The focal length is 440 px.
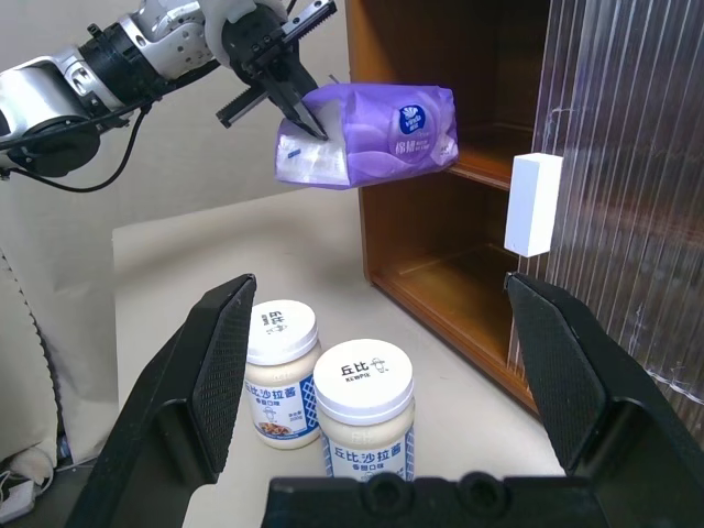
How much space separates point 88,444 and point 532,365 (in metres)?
1.35

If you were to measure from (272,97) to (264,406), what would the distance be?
0.21 metres

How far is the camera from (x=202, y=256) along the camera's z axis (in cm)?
57.6

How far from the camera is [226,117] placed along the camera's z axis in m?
0.31

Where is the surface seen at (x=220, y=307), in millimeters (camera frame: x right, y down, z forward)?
(-25, 9, 88)

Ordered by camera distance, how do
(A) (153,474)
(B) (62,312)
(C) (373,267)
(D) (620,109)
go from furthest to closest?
(B) (62,312), (C) (373,267), (D) (620,109), (A) (153,474)

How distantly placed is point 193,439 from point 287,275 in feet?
1.48

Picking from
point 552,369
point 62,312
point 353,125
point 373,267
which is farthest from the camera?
point 62,312

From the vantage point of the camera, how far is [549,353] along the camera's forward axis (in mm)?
86

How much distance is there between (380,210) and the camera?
445 mm

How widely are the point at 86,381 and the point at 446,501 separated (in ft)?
4.19

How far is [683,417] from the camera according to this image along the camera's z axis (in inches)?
8.54

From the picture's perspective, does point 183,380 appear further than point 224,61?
No

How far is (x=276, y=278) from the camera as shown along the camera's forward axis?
51.6 centimetres

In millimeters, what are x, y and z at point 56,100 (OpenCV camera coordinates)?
(-218, -122, 322)

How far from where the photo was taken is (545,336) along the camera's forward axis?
88 mm

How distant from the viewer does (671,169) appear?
0.19 m

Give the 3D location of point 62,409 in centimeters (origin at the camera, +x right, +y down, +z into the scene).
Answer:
(-73.8, 37.9, 111.1)

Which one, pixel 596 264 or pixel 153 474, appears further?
pixel 596 264

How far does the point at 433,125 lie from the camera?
1.005ft

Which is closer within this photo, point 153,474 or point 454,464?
point 153,474

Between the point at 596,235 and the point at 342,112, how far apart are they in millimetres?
166

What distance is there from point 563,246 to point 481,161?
0.11 m
